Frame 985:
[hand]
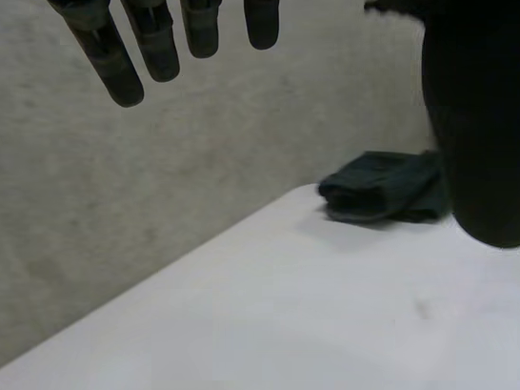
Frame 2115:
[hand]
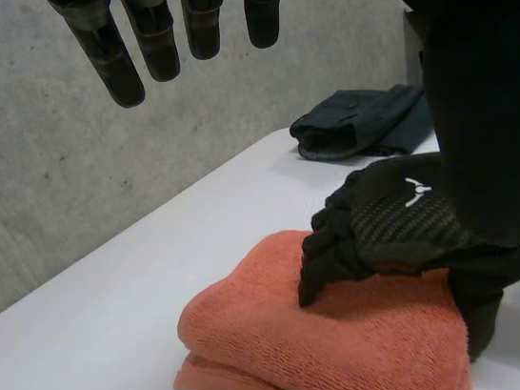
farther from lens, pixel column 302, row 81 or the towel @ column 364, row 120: pixel column 302, row 81
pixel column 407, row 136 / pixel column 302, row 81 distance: 585 mm
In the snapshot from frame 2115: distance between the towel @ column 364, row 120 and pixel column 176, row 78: 426 mm
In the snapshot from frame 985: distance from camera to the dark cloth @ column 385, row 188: 568 mm
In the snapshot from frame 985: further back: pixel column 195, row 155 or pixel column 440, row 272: pixel column 195, row 155
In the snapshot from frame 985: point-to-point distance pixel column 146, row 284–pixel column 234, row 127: 396 mm
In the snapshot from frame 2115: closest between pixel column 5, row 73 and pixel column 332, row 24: pixel column 5, row 73
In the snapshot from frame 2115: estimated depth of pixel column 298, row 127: 702 mm
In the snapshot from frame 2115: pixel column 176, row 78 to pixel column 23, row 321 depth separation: 259 mm
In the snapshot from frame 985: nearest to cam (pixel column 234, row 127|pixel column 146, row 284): pixel column 146, row 284
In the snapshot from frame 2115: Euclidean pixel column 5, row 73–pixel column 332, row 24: 941 mm
